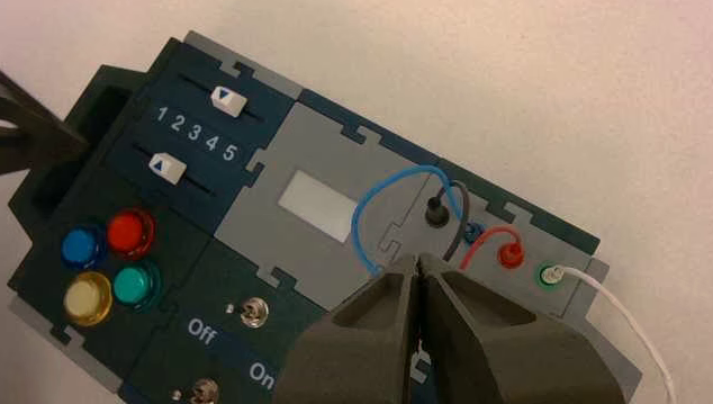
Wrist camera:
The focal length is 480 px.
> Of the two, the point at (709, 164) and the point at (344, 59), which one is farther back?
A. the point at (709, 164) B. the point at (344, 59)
B.
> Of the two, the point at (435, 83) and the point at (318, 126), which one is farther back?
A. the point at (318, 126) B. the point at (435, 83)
B.
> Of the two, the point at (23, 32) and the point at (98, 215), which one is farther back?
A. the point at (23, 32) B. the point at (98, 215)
A.
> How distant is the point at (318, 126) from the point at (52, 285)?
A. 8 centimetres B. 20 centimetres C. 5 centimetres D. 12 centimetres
B.
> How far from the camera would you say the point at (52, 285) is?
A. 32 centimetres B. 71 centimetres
A.
